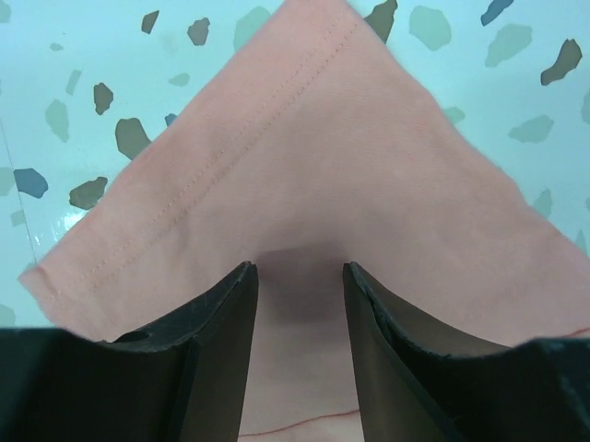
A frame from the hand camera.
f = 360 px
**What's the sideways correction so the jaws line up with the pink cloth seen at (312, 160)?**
0.005 m to the right

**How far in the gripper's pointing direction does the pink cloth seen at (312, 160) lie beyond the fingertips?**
about 0.035 m

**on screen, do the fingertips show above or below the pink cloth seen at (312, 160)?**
below

